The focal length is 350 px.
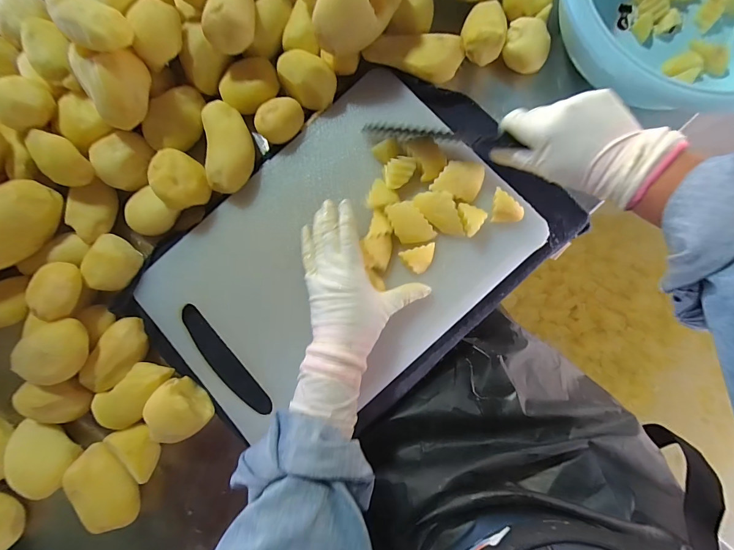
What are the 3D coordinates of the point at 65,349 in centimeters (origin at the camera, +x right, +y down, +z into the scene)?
(-30.8, 7.6, 35.8)

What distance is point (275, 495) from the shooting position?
273 millimetres

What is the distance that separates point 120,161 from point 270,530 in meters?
0.391

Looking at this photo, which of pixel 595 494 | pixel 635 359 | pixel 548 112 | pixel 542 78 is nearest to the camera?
pixel 548 112

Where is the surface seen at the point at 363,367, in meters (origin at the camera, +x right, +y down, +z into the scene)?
(-0.004, 0.088, 0.333)

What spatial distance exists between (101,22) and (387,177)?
11.58 inches

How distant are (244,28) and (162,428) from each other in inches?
16.45

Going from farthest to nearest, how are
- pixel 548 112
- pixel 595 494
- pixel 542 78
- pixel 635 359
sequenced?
1. pixel 635 359
2. pixel 542 78
3. pixel 595 494
4. pixel 548 112

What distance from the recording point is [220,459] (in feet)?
1.362

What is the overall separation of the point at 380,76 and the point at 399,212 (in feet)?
0.568

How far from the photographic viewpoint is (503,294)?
380 millimetres

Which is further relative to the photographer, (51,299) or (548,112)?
(51,299)

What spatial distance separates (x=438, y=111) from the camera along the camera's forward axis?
15.76 inches

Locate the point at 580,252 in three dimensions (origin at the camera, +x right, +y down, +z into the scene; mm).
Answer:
(539, -57, 883)

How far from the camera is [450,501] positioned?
0.338 metres

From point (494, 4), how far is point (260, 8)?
0.255 metres

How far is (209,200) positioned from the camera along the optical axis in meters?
0.405

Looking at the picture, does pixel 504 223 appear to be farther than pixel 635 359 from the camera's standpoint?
No

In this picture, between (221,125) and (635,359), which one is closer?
(221,125)

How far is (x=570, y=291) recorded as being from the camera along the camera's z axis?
2.881 ft

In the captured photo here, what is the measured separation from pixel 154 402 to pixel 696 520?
0.517 m

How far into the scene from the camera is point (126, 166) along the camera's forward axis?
1.276 ft

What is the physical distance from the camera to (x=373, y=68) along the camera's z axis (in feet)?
1.330
